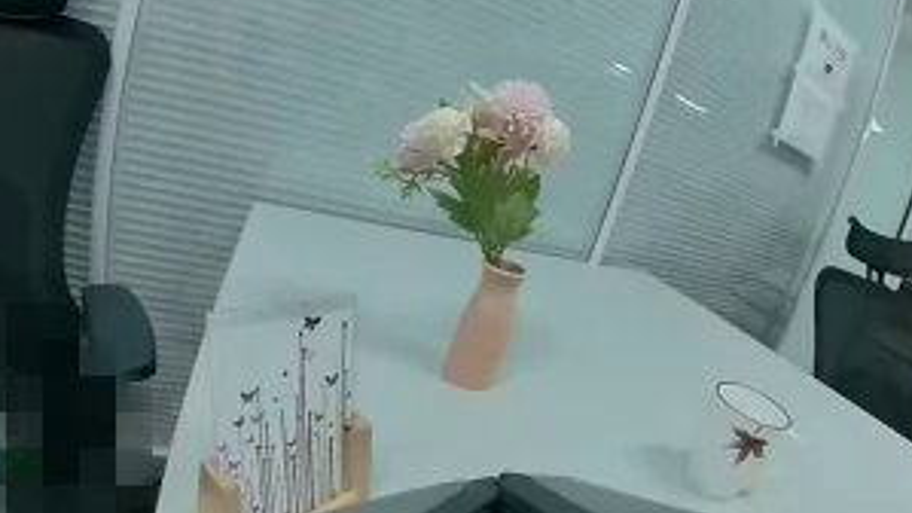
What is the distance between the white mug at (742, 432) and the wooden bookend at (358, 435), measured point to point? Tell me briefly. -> Around 0.319 meters.
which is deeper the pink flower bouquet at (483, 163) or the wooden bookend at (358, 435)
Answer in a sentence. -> The pink flower bouquet is farther.
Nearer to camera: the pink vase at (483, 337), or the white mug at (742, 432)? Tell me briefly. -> The white mug, I think.
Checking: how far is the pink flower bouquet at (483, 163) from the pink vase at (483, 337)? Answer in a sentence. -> They're about 0.174 meters apart.
